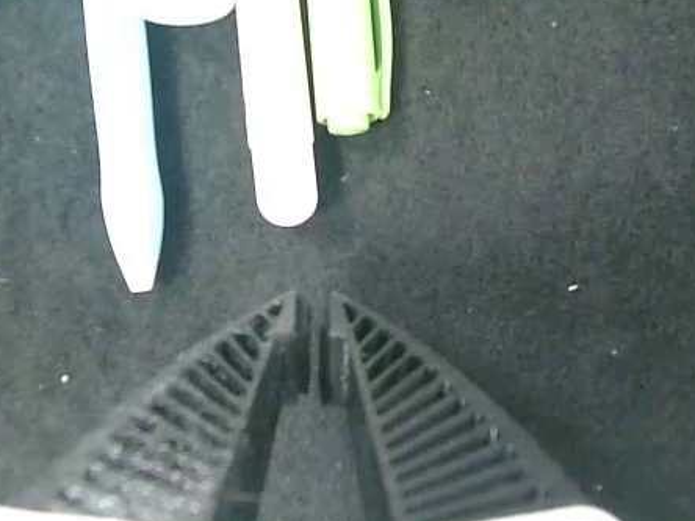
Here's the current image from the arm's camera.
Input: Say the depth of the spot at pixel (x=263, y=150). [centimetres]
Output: 13.9
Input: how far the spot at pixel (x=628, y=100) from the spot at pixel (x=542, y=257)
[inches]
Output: 1.4
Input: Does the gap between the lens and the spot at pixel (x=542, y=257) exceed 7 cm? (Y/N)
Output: Y
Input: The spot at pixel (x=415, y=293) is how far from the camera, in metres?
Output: 0.143
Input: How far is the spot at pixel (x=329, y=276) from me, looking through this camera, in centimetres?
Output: 14.6
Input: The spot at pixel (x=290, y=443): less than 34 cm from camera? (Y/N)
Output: Y
